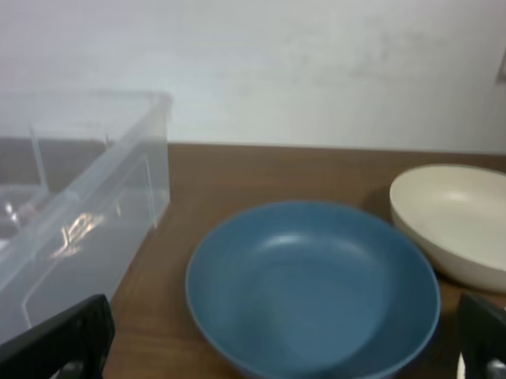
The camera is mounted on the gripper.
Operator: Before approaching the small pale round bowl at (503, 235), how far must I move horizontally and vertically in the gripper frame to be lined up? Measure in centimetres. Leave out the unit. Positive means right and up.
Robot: 26.9, -14.8
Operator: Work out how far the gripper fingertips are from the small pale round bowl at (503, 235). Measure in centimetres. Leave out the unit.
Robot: 41.2
